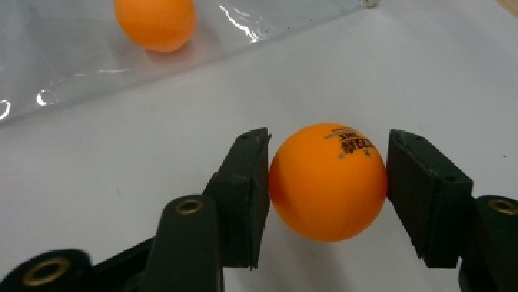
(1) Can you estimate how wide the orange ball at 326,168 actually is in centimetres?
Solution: It measures about 3.2 centimetres.
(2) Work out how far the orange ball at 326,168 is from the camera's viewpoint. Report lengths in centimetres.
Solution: Roughly 7.7 centimetres.
